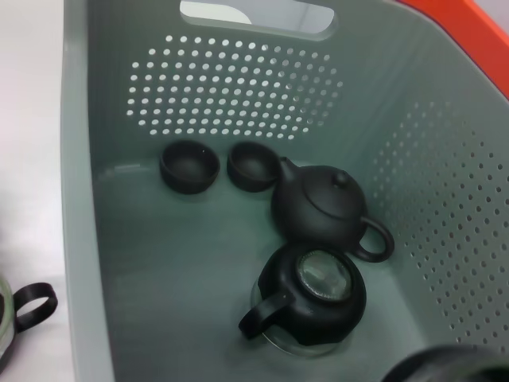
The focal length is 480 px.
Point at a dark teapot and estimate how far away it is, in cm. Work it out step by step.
Location: (319, 202)
Opposite edges: (274, 193), (380, 222)
Apparent size = √((380 - 274)² + (222 - 193)²) = 110 px
True size ≈ 9.2 cm
Depth = focal length × true size / apparent size = 480 × 9.2 / 110 = 40.1 cm
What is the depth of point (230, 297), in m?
0.351
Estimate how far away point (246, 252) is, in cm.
38.2
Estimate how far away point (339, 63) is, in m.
0.380
